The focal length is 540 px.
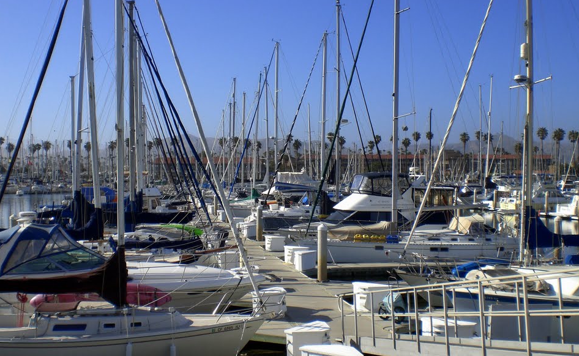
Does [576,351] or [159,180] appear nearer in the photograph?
[576,351]

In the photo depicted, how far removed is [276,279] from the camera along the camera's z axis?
15722 mm

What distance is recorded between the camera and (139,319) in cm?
982

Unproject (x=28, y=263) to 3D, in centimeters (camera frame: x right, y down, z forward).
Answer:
(-473, 156, 979)

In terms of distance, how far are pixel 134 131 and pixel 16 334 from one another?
10008 mm

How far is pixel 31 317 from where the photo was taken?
387 inches

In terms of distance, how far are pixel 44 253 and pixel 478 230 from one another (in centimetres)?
1552

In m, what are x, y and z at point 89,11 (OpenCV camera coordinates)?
(-6.48, -5.38, 17.52)

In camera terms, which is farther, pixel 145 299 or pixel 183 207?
pixel 183 207

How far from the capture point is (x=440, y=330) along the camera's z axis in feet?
31.1

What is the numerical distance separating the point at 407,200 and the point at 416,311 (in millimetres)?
14934

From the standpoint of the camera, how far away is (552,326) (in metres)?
9.34

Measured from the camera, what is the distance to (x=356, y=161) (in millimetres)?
75304

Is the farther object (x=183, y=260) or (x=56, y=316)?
(x=183, y=260)

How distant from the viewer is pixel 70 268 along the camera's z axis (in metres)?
9.96

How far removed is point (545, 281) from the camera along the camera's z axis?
35.1ft

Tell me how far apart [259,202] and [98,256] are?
22.1 metres

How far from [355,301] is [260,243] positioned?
12889 millimetres

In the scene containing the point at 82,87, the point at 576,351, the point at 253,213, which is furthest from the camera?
the point at 253,213

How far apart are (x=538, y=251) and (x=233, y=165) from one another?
35.9 m

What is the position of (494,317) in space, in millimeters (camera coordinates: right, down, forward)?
(3466, 2369, 9252)

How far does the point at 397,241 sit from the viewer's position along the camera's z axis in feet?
63.7

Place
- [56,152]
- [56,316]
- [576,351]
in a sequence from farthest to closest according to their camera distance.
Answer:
[56,152] → [56,316] → [576,351]
